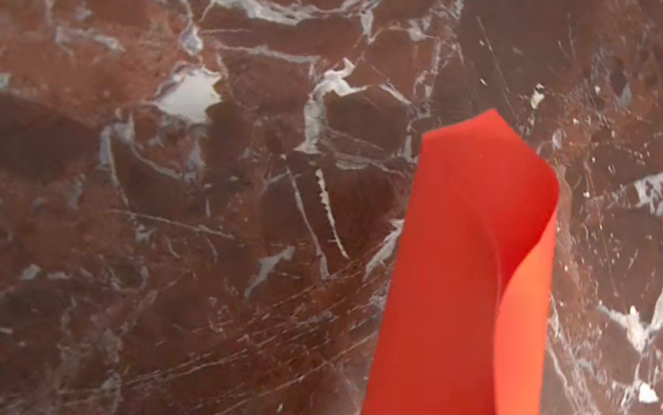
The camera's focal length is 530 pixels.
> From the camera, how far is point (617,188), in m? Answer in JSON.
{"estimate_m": 0.269}
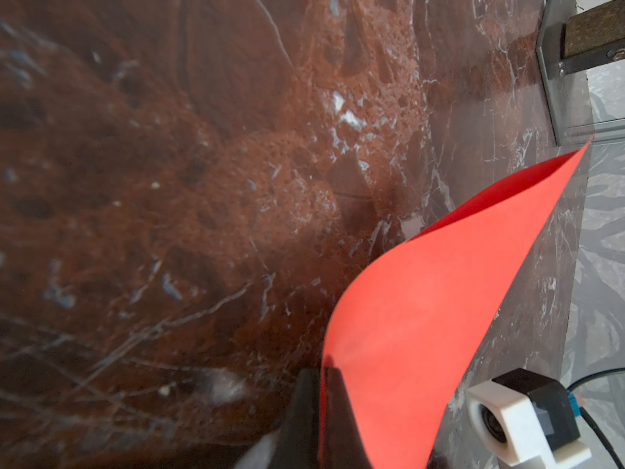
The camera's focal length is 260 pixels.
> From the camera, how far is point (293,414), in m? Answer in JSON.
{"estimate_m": 0.073}
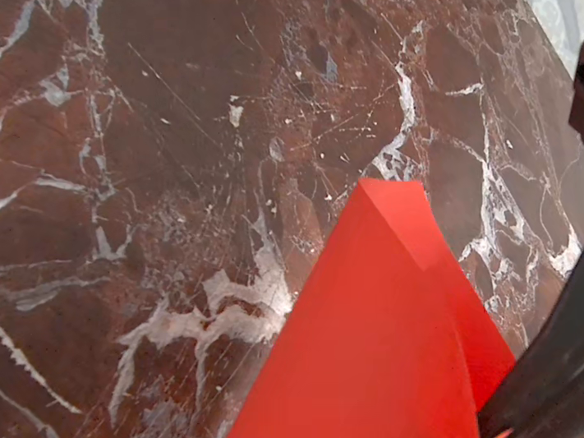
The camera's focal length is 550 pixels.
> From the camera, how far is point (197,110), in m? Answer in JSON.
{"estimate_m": 0.241}
